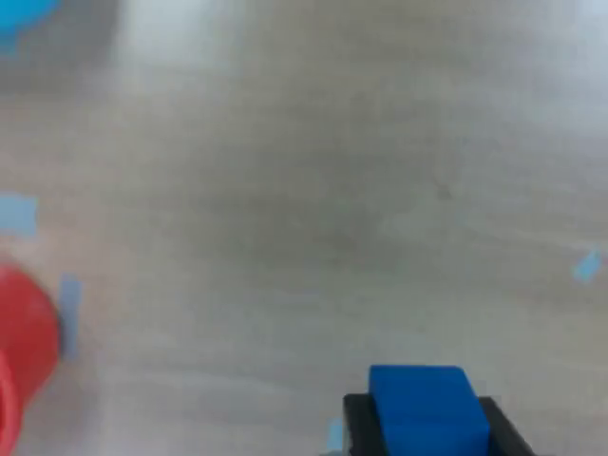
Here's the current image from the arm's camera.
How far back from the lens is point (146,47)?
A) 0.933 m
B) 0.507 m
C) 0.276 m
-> C)
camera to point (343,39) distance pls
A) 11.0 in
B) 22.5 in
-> A)
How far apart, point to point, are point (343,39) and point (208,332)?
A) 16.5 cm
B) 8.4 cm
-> A)
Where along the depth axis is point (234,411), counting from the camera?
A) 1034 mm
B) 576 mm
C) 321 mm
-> C)
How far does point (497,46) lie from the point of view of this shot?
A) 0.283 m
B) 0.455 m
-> A)
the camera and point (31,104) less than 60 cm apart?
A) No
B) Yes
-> B)
